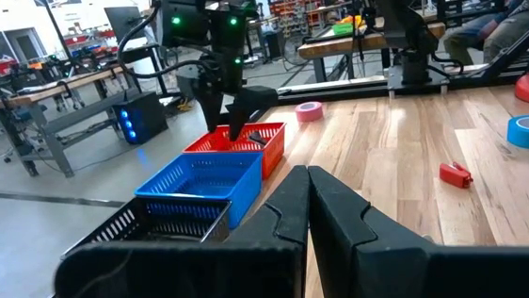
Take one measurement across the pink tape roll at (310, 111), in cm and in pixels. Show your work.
True size ≈ 5.8 cm
Edges: (296, 111), (322, 111)
Apparent size = 322 - 296 = 26 px
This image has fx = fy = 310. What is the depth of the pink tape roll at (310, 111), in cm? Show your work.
Distance from the camera = focal length × true size / apparent size = 310 × 5.8 / 26 = 69.2 cm
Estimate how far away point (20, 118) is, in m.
3.103
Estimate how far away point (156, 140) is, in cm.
346.1
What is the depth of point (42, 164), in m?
3.503
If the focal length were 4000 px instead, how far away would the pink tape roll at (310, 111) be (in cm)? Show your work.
Distance from the camera = focal length × true size / apparent size = 4000 × 5.8 / 26 = 892.3 cm
